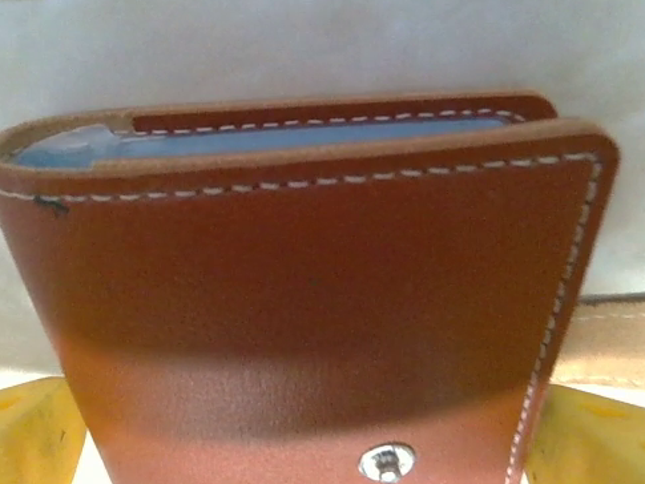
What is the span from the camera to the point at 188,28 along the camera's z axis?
0.215ft

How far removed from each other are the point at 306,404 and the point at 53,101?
55 mm

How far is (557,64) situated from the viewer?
0.236 ft

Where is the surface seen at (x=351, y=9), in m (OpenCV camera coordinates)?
(0.004, -0.030, 0.066)

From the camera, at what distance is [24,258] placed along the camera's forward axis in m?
0.060

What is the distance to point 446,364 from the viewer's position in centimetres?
7.2

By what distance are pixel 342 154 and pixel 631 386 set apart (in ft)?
0.283

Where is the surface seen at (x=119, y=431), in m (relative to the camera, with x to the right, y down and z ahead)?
(-0.030, 0.028, 0.077)

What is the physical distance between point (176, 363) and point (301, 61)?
4.3cm

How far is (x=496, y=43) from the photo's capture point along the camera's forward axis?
70 millimetres

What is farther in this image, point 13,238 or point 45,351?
point 45,351

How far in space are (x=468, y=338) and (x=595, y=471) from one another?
0.027m

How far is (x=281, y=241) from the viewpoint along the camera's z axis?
2.30 inches

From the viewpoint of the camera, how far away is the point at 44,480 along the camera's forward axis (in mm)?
81

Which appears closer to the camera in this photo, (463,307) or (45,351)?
(463,307)

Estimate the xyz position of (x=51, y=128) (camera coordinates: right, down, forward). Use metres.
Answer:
(-0.036, -0.015, 0.067)

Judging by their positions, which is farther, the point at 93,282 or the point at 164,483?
the point at 164,483

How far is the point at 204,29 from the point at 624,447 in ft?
0.252

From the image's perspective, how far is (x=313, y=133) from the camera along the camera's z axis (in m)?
0.068

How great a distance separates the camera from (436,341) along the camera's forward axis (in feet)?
0.228

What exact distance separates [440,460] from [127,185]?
0.064 m
